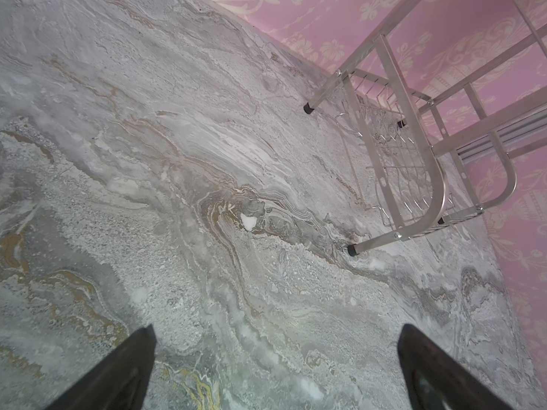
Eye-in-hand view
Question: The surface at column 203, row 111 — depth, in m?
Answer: I'd estimate 0.31 meters.

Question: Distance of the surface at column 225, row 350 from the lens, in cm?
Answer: It's about 24 centimeters away.

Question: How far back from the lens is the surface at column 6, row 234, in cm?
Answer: The camera is 18 centimeters from the surface at column 6, row 234.

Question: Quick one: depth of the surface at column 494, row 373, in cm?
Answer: Approximately 48 centimeters.

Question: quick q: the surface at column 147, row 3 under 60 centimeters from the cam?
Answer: Yes.

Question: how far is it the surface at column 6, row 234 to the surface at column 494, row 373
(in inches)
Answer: About 29 inches, straight-line.

